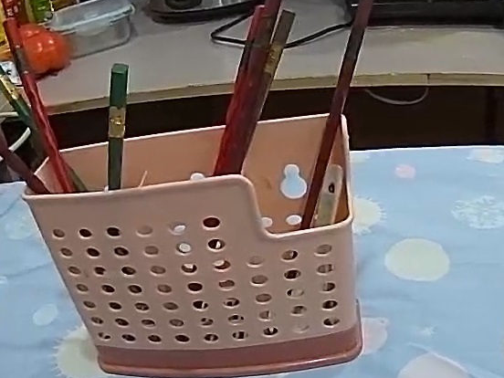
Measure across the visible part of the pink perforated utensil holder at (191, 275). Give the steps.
Real size ≈ 16.0 cm
Edge pixels: (182, 131), (210, 376)
Apparent size = √((210 - 182)² + (376 - 131)²) = 247 px
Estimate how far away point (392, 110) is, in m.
0.811
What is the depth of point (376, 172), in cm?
53.8
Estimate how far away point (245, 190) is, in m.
0.284
